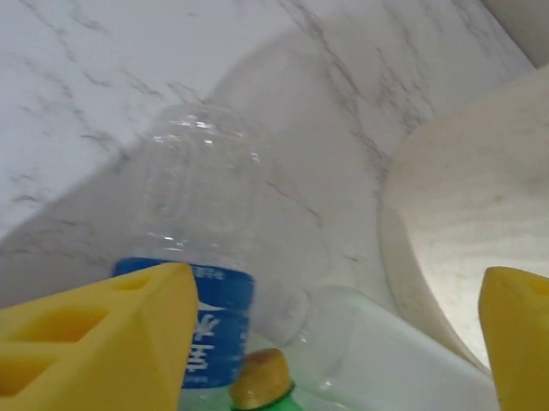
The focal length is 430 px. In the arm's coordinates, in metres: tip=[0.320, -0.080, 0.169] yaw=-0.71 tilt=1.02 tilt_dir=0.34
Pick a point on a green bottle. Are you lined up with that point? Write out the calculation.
Green bottle: at (262, 389)
Spot straight below the gripper: (142, 286)
Error right in the image ≈ 0.052 m
Error up in the image ≈ -0.047 m
Image right, in the arm's axes = (cos(yaw), sin(yaw)) = (cos(-0.71), sin(-0.71)) = (0.758, -0.652)
Image up, in the arm's axes = (-sin(yaw), cos(yaw)) = (0.652, 0.758)
Move = error right · image right + error up · image up = 0.052 · (0.758, -0.652) + (-0.047) · (0.652, 0.758) = (0.009, -0.070) m
Target = tip + move = (0.320, -0.080) + (0.009, -0.070) = (0.329, -0.150) m
Length of the move = √(0.009² + (-0.070)²) = 0.071 m
Lined up (within 0.02 m)? 0.071 ≥ 0.02, so no
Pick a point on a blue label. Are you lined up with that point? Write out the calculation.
Blue label: at (225, 291)
Spot straight below the gripper: (142, 286)
Error right in the image ≈ 0.017 m
Error up in the image ≈ -0.001 m
Image right, in the arm's axes = (cos(yaw), sin(yaw)) = (cos(-0.71), sin(-0.71)) = (0.758, -0.652)
Image up, in the arm's axes = (-sin(yaw), cos(yaw)) = (0.652, 0.758)
Move = error right · image right + error up · image up = 0.017 · (0.758, -0.652) + (-0.001) · (0.652, 0.758) = (0.012, -0.012) m
Target = tip + move = (0.320, -0.080) + (0.012, -0.012) = (0.332, -0.092) m
Length of the move = √(0.012² + (-0.012)²) = 0.017 m
Lined up (within 0.02 m)? 0.017 < 0.02, so yes
